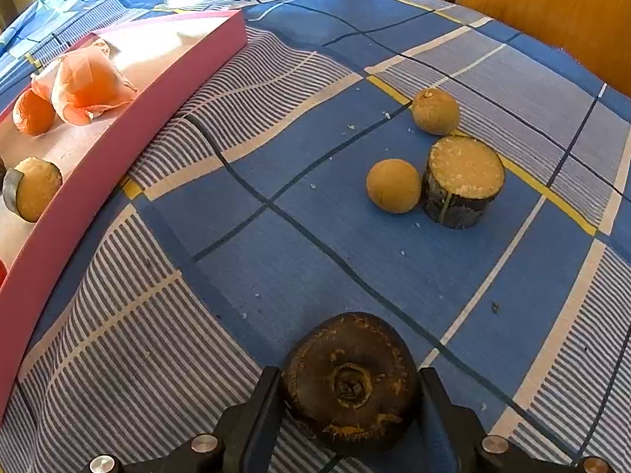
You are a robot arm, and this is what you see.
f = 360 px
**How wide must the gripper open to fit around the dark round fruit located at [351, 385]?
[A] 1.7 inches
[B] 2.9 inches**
[A] 1.7 inches

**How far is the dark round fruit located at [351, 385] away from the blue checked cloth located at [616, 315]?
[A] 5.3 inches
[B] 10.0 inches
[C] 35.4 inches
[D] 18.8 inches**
[A] 5.3 inches

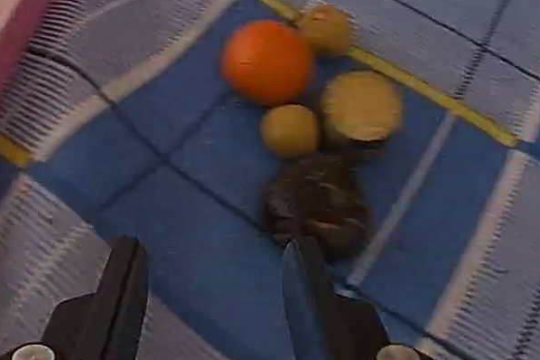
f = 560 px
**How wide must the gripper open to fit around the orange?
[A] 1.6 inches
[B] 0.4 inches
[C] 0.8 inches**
[A] 1.6 inches

